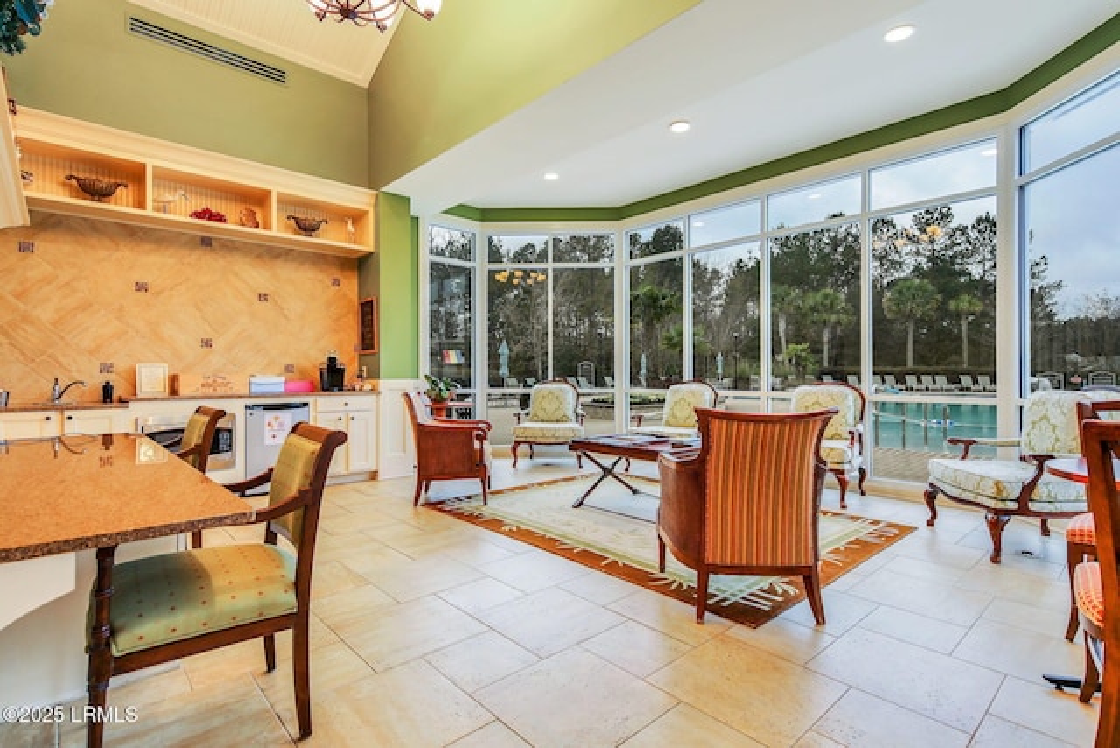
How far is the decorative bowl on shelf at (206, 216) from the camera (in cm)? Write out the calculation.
Opposite edges: (189, 214), (227, 220)
Physical size: about 34.0 cm
Apparent size = sqrt((227 - 189)^2 + (220 - 214)^2) = 38 px
Focal length: about 540 px
Distance from the camera = focal length * physical size / apparent size = 540 * 34.0 / 38 = 483.2 cm
